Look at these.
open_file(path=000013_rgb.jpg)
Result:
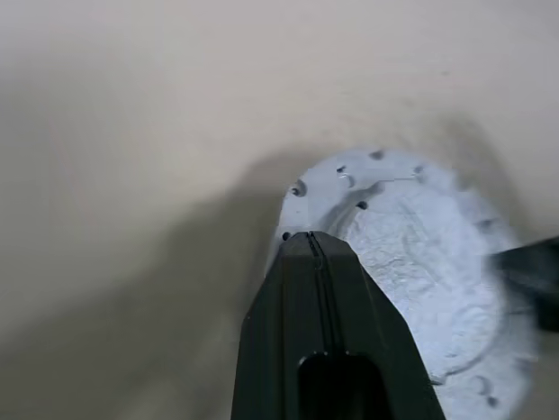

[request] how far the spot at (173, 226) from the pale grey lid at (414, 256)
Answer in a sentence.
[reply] In the real scene, the spot at (173, 226) and the pale grey lid at (414, 256) are separated by 0.081 m, point to point.
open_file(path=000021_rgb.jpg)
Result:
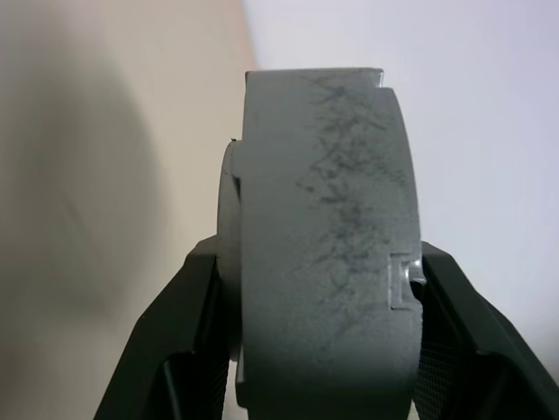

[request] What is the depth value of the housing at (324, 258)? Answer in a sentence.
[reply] The picture puts the housing at (324, 258) at a depth of 0.060 m.
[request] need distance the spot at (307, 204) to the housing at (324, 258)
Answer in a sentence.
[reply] Taking depth into account, the spot at (307, 204) and the housing at (324, 258) are 0.010 m apart.
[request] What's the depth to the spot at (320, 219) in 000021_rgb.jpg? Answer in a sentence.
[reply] From the lens, the spot at (320, 219) in 000021_rgb.jpg is about 0.062 m away.
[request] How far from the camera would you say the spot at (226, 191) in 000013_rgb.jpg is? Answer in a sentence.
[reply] Along the camera's viewing axis, the spot at (226, 191) in 000013_rgb.jpg is 0.134 m out.
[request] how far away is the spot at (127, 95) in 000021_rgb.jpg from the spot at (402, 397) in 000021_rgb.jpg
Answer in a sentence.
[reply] The vector from the spot at (402, 397) in 000021_rgb.jpg to the spot at (127, 95) in 000021_rgb.jpg has a length of 0.165 m.
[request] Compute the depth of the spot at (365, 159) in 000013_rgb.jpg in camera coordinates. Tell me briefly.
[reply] The depth of the spot at (365, 159) in 000013_rgb.jpg is 0.126 m.
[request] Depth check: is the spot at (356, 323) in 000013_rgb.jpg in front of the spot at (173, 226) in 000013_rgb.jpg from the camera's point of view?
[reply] yes
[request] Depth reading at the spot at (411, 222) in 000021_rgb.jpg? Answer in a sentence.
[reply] The camera depth at the spot at (411, 222) in 000021_rgb.jpg is 0.062 m.
